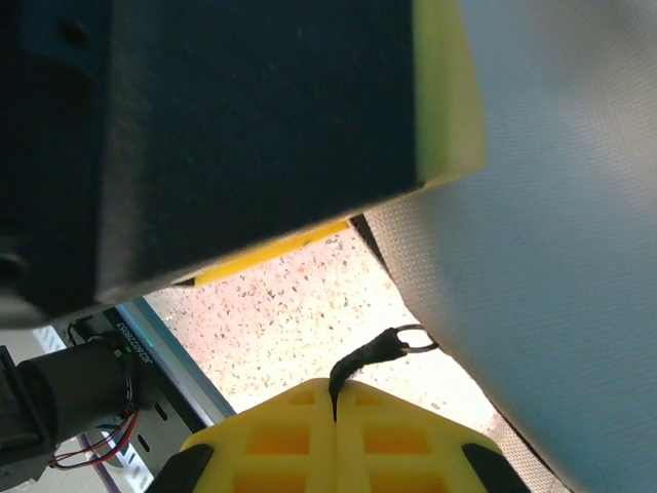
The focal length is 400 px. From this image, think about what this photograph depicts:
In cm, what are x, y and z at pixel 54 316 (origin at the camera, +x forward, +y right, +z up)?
(3.8, -2.6, -0.6)

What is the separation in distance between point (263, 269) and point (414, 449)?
18.6cm

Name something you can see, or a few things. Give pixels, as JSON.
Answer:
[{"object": "small metal ring", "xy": [411, 339]}]

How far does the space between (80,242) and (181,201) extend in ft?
0.040

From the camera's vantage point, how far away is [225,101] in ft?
0.126

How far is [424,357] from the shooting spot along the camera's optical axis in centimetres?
19.8

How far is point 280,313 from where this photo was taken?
0.792ft

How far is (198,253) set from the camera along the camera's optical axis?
3.9cm

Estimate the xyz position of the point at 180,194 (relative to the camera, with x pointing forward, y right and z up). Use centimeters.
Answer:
(3.8, -1.4, 0.5)

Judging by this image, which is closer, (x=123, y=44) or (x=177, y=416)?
(x=123, y=44)

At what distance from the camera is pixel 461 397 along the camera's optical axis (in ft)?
0.626

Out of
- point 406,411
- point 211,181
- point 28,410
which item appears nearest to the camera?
point 211,181

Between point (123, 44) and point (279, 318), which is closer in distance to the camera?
point (123, 44)

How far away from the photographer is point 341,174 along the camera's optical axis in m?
0.042

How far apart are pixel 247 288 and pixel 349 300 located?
0.072m

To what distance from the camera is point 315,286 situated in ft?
0.745

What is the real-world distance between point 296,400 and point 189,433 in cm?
24.9

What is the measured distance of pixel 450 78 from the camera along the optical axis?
4.8cm
